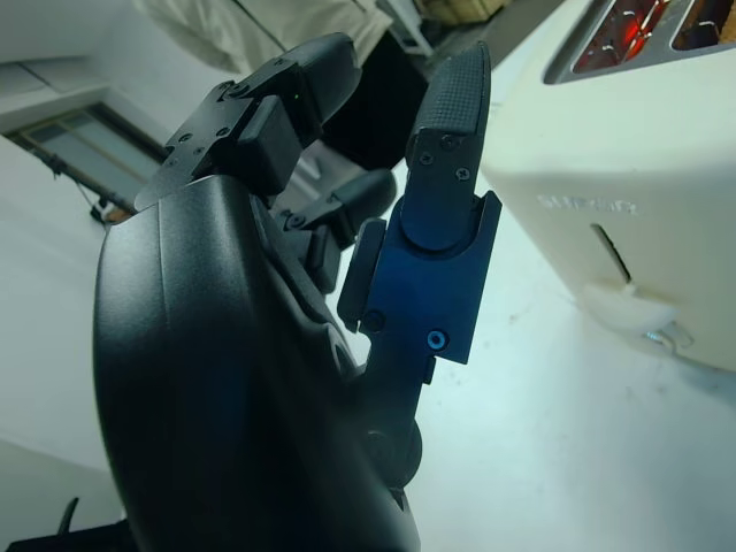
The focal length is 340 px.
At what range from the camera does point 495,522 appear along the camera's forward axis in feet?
0.738

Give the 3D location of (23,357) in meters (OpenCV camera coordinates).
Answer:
(-1.663, 0.447, 1.657)

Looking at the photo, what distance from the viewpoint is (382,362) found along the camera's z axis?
5.8 centimetres

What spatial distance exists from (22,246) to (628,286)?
2840 mm

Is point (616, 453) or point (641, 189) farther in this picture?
point (616, 453)

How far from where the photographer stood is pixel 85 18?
9.832 ft

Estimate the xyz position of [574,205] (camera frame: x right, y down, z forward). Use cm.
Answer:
(8.7, -2.5, 13.8)

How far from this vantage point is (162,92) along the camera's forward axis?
11.745ft

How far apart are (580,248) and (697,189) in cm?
6.4

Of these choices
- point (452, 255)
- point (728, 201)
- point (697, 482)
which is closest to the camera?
point (452, 255)

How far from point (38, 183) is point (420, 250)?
3.301m

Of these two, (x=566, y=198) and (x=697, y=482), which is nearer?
(x=566, y=198)

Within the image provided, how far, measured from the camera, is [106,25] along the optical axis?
325.5 cm

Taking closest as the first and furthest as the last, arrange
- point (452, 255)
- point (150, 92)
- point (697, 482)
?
point (452, 255)
point (697, 482)
point (150, 92)

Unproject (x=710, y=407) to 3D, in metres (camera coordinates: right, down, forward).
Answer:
(0.191, 0.077, 0.180)

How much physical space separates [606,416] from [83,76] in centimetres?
475.3

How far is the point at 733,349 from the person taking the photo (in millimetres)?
155

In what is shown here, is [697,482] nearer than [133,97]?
Yes

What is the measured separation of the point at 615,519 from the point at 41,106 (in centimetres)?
413.8

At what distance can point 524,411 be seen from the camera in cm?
24.6

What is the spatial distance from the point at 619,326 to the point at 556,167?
90 mm

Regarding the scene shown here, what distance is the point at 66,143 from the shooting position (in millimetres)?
3018

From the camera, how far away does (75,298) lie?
206.7 cm
